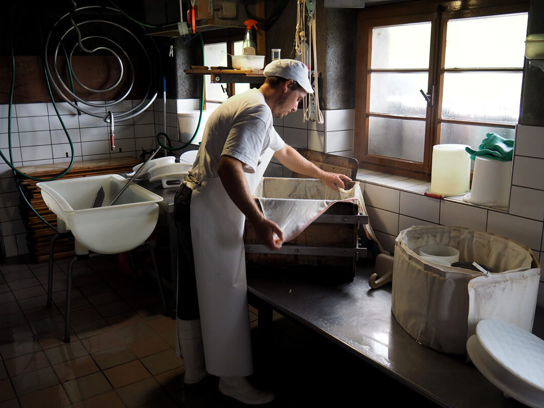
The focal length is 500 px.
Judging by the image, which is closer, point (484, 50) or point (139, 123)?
point (484, 50)

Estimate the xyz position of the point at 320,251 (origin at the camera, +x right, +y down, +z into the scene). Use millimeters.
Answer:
(215, 209, 2197)

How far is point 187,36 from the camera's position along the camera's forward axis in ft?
11.1

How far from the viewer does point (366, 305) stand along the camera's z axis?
6.67 ft

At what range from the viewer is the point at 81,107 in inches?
175

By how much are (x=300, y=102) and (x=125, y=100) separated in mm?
2233

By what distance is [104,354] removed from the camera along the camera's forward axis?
2721 millimetres

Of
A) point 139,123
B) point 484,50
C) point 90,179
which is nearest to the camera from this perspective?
point 484,50

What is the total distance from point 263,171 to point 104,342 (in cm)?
138

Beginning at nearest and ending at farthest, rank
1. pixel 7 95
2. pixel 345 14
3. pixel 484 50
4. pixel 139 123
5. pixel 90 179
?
pixel 484 50, pixel 345 14, pixel 90 179, pixel 7 95, pixel 139 123

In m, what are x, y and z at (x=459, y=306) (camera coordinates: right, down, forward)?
(0.60, 0.33, 1.58)

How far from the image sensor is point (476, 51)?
2332 millimetres

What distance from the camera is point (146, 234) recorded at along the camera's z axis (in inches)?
114

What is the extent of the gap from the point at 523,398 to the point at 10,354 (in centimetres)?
253

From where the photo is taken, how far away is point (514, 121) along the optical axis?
2.24 metres

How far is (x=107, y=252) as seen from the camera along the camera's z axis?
283 centimetres

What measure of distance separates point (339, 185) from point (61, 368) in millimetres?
1693

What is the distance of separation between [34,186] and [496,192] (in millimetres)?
3345

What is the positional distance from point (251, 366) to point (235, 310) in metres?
0.28

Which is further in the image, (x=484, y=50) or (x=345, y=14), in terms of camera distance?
(x=345, y=14)

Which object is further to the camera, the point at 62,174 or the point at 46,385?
the point at 62,174

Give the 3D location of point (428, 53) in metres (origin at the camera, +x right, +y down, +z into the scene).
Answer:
(0.80, -0.77, 2.55)

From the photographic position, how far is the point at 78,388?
242cm
